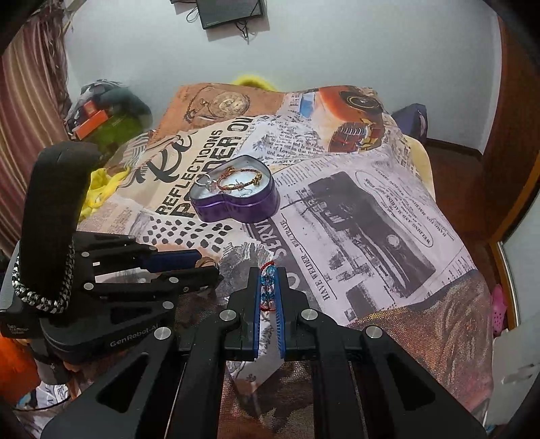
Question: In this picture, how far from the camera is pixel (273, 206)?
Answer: The camera is 0.225 metres from pixel (273, 206).

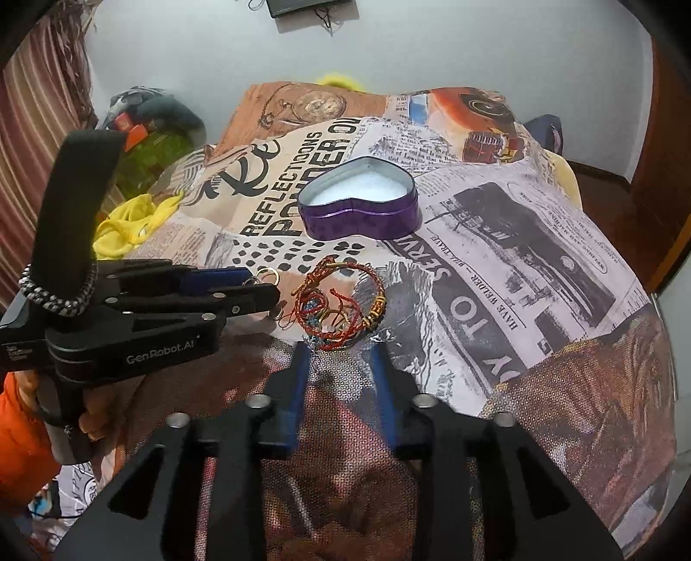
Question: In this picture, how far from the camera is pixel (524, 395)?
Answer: The camera is 0.098 metres from pixel (524, 395).

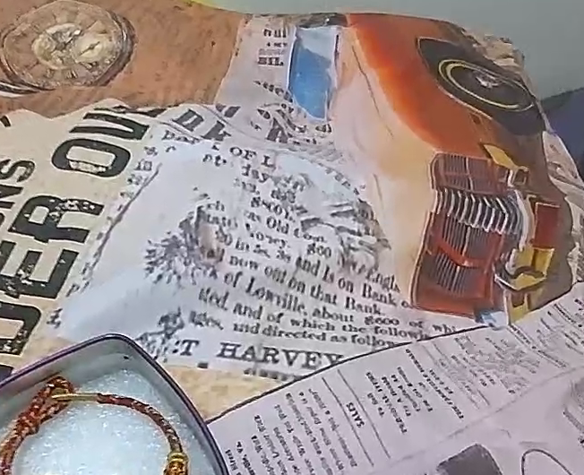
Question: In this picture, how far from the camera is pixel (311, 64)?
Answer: The camera is 0.585 metres from pixel (311, 64).

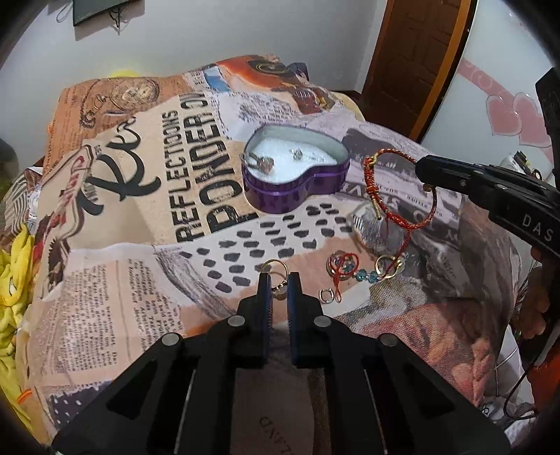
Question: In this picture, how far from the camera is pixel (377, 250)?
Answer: The camera is 0.160 metres from pixel (377, 250).

